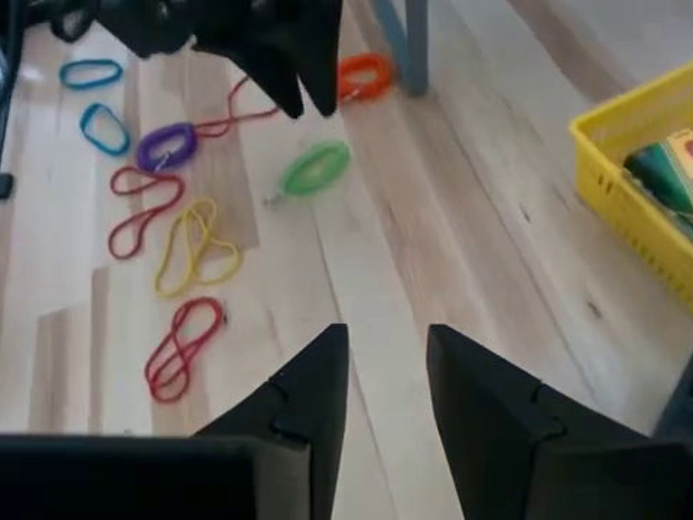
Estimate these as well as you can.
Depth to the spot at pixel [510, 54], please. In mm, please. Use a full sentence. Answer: The distance from the camera to the spot at pixel [510, 54] is 389 mm.
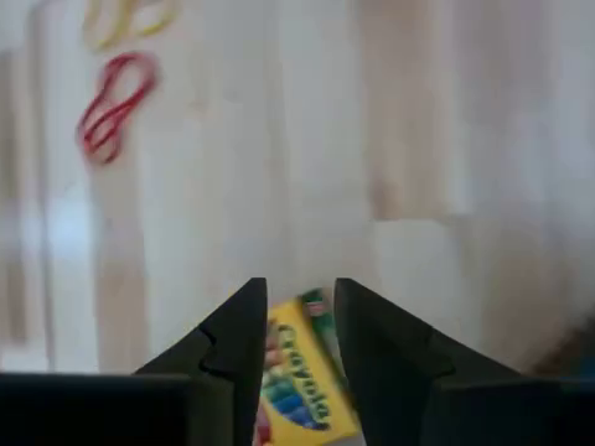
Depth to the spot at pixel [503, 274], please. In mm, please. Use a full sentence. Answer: The distance from the camera to the spot at pixel [503, 274] is 191 mm.
